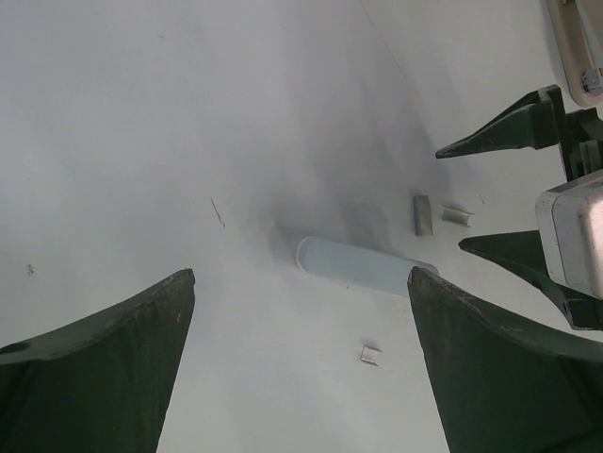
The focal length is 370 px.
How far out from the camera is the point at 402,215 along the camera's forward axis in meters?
0.32

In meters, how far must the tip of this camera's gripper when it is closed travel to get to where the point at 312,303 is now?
0.16

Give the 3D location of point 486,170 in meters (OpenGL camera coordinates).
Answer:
(0.170, 0.055, -0.342)

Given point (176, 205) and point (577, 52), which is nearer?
point (176, 205)

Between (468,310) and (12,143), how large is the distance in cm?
31.3

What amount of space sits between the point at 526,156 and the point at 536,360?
13.59 inches

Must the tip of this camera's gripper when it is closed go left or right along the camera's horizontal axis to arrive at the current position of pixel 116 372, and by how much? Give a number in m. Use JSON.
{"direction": "left", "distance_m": 0.044}

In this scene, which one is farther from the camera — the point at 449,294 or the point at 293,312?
the point at 293,312

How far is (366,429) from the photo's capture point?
30.8cm

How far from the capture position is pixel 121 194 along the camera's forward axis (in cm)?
27.5

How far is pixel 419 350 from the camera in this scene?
12.63 inches

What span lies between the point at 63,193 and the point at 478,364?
28.8cm

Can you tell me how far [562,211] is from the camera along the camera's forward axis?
0.14 metres

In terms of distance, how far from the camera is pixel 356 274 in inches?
10.51

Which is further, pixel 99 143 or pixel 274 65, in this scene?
pixel 274 65

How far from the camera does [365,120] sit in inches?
12.54

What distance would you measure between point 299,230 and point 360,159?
0.08 metres

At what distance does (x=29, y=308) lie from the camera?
0.852 feet

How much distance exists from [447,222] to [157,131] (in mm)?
256

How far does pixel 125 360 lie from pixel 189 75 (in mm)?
254

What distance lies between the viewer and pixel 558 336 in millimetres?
81

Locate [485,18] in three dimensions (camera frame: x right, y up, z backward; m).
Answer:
(0.173, 0.201, -0.348)

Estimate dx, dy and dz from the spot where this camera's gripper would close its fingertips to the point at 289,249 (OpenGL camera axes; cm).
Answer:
(-1.0, 0.1, -15.1)

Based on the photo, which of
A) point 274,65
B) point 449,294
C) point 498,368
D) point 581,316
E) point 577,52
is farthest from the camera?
point 577,52

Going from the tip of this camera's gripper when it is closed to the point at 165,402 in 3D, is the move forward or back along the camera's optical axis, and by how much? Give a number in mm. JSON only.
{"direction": "back", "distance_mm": 31}

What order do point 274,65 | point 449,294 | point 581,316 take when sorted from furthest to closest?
1. point 274,65
2. point 581,316
3. point 449,294

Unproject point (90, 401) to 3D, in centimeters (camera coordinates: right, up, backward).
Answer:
(-4.6, -3.7, -7.9)
